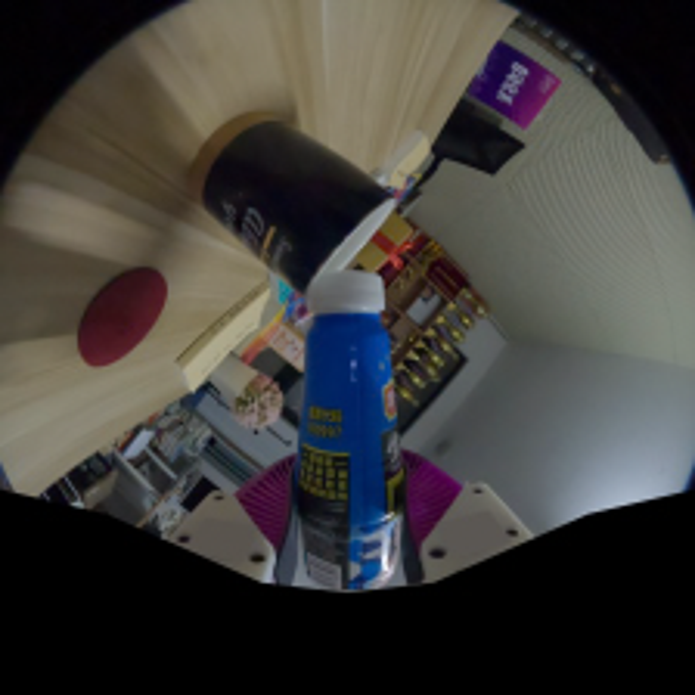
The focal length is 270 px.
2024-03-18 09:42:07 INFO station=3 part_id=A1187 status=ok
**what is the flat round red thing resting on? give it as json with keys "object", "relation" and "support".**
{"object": "round red disc", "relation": "on", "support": "pale wooden table"}

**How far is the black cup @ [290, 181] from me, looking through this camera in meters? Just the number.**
0.11

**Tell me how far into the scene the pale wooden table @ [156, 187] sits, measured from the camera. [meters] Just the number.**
0.10

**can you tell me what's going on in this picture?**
a gripper with magenta ribbed fingers is holding a bottle near a dark cup and a round red disc on a pale wooden table, with a cluttered room behind.

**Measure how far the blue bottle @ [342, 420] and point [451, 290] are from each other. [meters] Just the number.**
3.57

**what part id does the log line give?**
part id A1187

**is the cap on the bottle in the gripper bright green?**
no, the bottle's cap is white.

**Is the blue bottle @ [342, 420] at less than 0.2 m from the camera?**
Yes.

